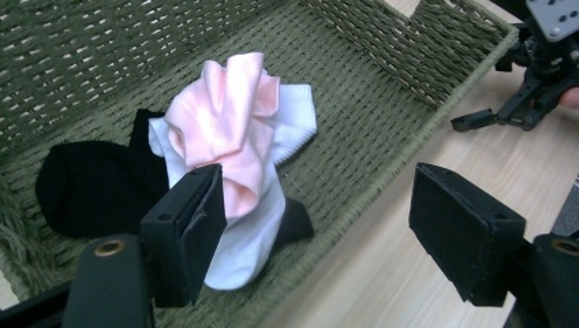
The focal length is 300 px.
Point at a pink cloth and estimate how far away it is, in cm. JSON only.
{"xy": [220, 111], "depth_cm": 23.6}
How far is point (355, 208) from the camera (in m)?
0.157
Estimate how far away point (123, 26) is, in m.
0.259
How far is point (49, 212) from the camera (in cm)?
22.6
